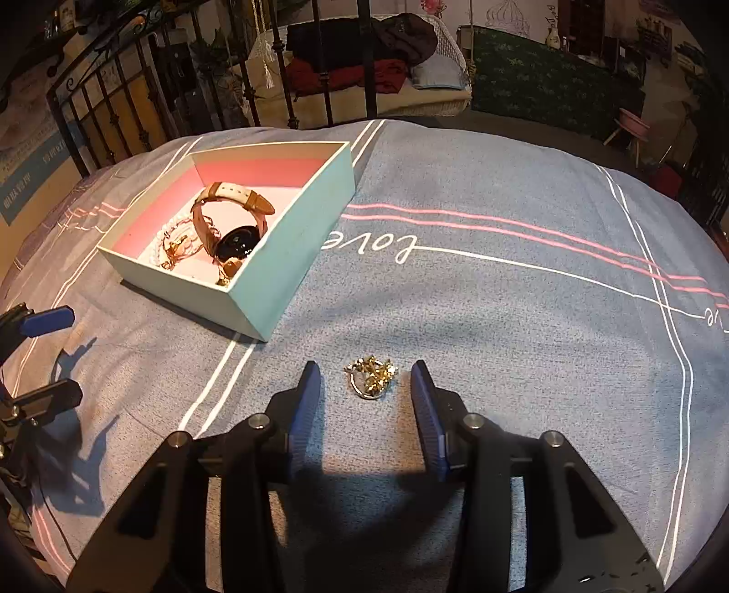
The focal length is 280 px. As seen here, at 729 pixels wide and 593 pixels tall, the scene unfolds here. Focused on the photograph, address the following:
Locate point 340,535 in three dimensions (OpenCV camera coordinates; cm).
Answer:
(-1.0, 9.6, 8.2)

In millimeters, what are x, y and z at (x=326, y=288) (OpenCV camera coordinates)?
(-21, -4, 162)

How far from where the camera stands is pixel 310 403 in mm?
97

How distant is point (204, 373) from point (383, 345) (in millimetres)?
107

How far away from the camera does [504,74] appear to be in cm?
140.5

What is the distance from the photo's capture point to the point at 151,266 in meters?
0.132

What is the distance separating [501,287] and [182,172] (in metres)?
0.325

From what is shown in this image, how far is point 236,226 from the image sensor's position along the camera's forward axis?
0.222 m

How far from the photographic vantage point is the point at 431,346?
5.18 inches

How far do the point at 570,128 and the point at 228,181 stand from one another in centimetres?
268.0

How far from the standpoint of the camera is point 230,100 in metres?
1.053

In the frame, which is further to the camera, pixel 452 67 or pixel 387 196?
pixel 452 67

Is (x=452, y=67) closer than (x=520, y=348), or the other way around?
(x=520, y=348)

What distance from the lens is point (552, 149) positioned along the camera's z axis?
26.8cm

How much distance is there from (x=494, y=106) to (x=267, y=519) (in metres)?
2.429

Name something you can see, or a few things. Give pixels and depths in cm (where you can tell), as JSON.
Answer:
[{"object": "gold ring", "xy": [372, 377]}, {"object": "box", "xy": [292, 256], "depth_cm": 15.7}]

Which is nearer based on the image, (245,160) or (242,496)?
(242,496)

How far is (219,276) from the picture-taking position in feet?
0.611
